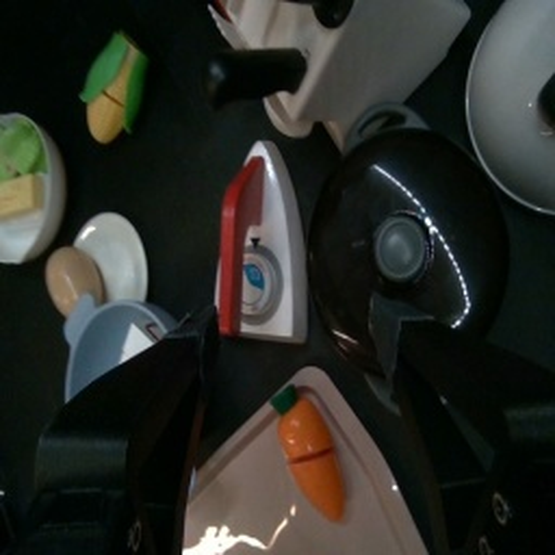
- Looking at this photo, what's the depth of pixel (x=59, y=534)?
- 6.5 cm
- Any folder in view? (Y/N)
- N
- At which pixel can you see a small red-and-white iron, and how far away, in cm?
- (x=259, y=256), 25.2 cm
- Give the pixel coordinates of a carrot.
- (x=308, y=430)
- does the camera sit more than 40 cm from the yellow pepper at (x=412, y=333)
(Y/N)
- Not in the image
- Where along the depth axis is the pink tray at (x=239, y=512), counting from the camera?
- 27.4 cm
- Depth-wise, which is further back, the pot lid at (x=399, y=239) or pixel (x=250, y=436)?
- Pixel (x=250, y=436)
